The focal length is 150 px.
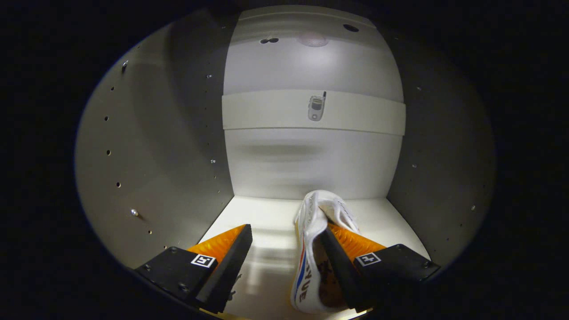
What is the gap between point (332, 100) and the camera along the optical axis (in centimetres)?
20.4

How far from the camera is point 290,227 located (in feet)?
0.679

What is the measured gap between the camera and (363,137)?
0.728 ft

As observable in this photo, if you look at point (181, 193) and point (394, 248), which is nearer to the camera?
point (394, 248)

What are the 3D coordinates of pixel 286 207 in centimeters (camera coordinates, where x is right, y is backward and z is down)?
(-0.3, -25.8, 8.7)

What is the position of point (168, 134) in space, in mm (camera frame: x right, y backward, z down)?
(-130, -115, -39)

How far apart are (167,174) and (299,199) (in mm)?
235

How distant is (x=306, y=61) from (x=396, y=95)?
181 mm

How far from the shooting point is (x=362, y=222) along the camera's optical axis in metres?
0.207

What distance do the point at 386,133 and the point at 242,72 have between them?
287 millimetres

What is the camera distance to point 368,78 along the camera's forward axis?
18.1cm

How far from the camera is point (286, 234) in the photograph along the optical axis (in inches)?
7.55

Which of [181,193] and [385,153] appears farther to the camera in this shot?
[385,153]

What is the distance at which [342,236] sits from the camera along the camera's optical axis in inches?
4.27

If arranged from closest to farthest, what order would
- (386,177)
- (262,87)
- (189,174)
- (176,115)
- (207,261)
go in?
1. (207,261)
2. (176,115)
3. (189,174)
4. (262,87)
5. (386,177)

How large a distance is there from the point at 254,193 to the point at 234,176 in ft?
0.186

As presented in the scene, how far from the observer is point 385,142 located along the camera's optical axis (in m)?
0.219

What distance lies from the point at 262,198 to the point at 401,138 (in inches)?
12.25

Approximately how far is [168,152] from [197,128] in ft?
0.217

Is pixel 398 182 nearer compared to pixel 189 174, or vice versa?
pixel 189 174

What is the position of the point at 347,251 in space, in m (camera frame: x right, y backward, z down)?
(0.043, -0.082, 0.072)

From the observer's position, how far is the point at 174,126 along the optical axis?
0.404 feet

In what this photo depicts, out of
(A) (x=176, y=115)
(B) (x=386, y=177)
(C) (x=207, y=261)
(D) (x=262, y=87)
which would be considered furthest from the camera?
(B) (x=386, y=177)
